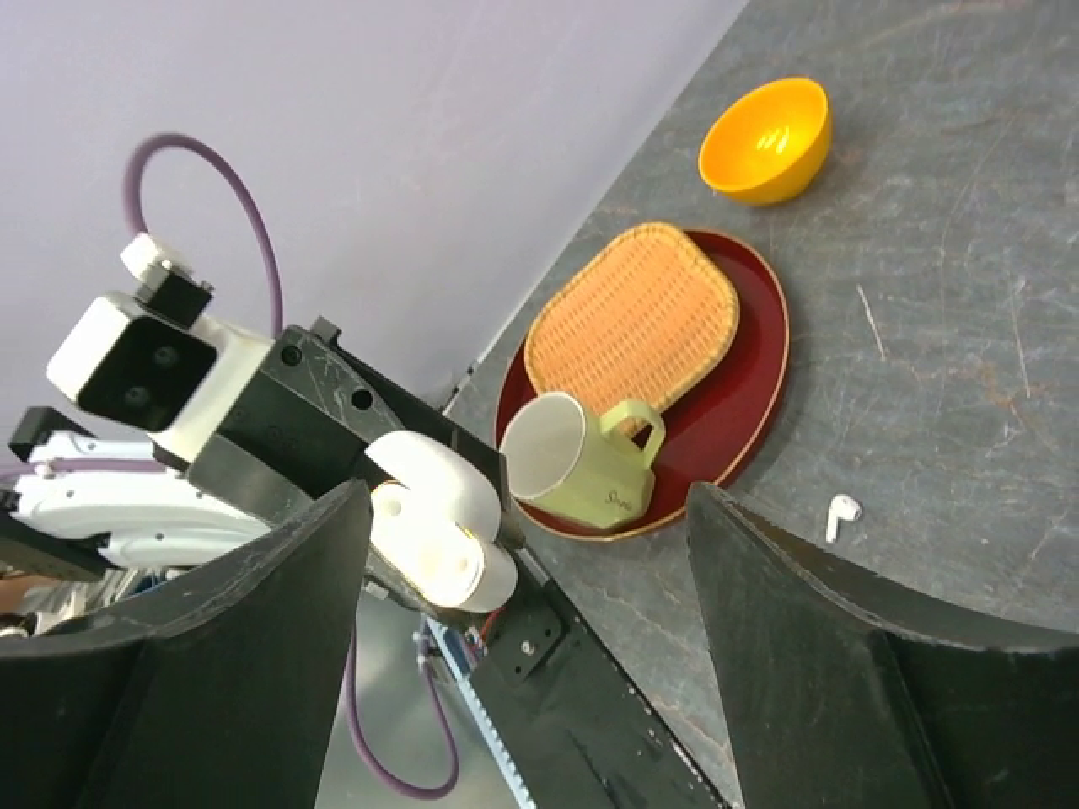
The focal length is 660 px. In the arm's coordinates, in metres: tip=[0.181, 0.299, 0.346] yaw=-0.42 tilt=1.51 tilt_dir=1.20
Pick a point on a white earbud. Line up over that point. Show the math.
White earbud: at (845, 509)
Going straight down, the gripper lands at: (921, 713)
Offset right in the picture: about -0.004 m
Offset up in the picture: about 0.120 m
Picture right, in the arm's axes = (cos(yaw), sin(yaw)) = (cos(-0.42), sin(-0.42)) = (0.913, -0.408)
Picture up, in the arm's axes = (-sin(yaw), cos(yaw)) = (0.408, 0.913)
Move = offset right * picture right + offset up * picture up = -0.004 * (0.913, -0.408) + 0.120 * (0.408, 0.913) = (0.045, 0.111) m
Target = tip + move = (0.181, 0.299) + (0.045, 0.111) = (0.226, 0.410) m
Distance to move = sqrt(0.045^2 + 0.111^2) = 0.120 m
Already lined up (within 0.02 m)? 0.120 >= 0.02, so no
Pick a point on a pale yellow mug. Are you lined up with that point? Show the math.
Pale yellow mug: at (575, 467)
Going straight down, the gripper lands at: (921, 713)
Offset right in the picture: about -0.139 m
Offset up in the picture: about 0.156 m
Picture right, in the arm's axes = (cos(yaw), sin(yaw)) = (cos(-0.42), sin(-0.42)) = (0.913, -0.408)
Picture up, in the arm's axes = (-sin(yaw), cos(yaw)) = (0.408, 0.913)
Move = offset right * picture right + offset up * picture up = -0.139 * (0.913, -0.408) + 0.156 * (0.408, 0.913) = (-0.063, 0.199) m
Target = tip + move = (0.181, 0.299) + (-0.063, 0.199) = (0.118, 0.498) m
Distance to move = sqrt((-0.063)^2 + 0.199^2) = 0.209 m
Lined up (within 0.02 m)? 0.209 >= 0.02, so no
